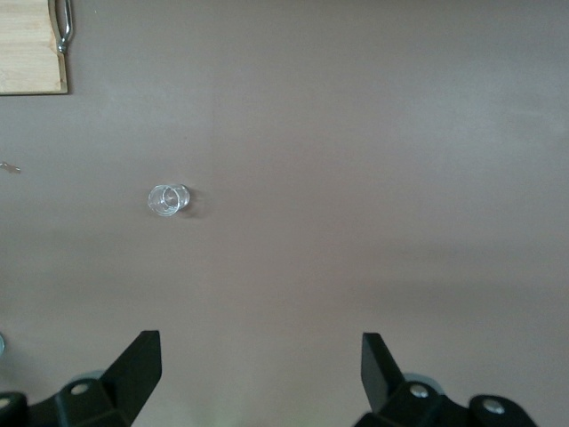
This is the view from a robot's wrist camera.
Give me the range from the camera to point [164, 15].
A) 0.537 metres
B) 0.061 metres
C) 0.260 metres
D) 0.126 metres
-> A
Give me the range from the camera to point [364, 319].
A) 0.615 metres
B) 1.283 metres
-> A
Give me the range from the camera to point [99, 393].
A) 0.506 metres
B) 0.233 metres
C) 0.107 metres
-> C
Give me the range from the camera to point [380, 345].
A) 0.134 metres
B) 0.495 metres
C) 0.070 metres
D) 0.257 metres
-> A
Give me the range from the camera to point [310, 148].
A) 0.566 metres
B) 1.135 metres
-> A
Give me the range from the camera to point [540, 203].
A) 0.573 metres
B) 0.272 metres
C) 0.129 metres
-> A
